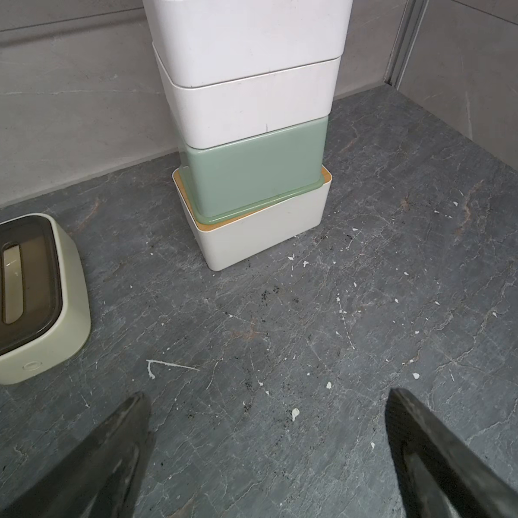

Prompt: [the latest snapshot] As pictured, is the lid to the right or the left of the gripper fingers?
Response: left

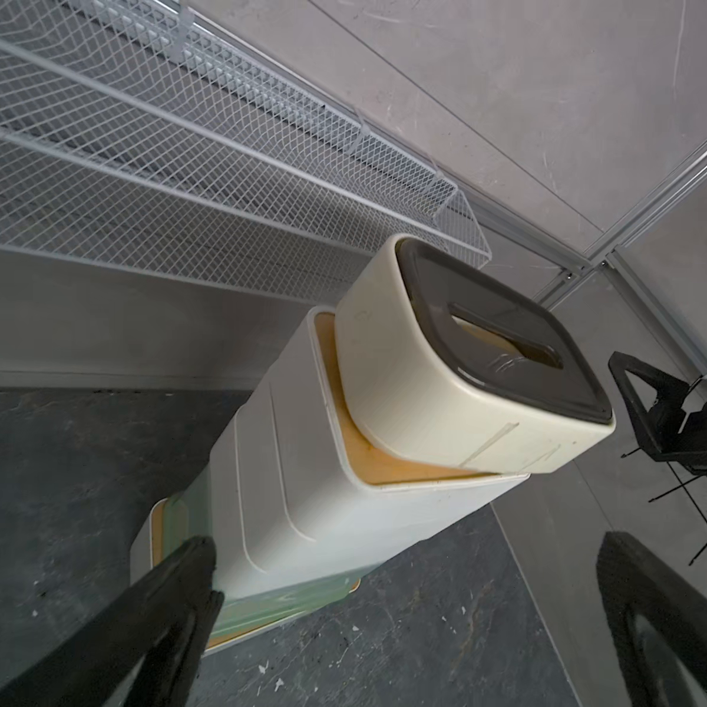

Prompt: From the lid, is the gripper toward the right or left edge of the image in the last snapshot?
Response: left

